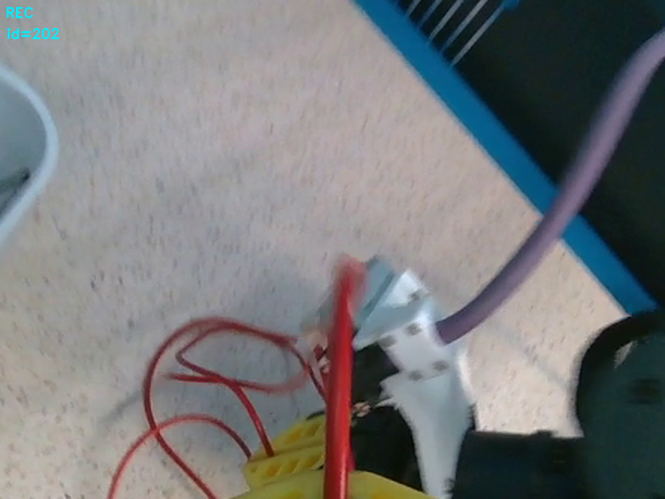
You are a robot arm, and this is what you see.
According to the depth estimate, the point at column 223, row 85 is 463mm from the camera.
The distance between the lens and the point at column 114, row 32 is 437mm.
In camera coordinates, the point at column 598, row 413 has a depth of 135mm.
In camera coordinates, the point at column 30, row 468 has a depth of 280mm.
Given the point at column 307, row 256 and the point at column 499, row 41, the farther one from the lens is the point at column 499, row 41.
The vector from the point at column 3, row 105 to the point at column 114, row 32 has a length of 150mm.
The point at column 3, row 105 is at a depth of 313mm.
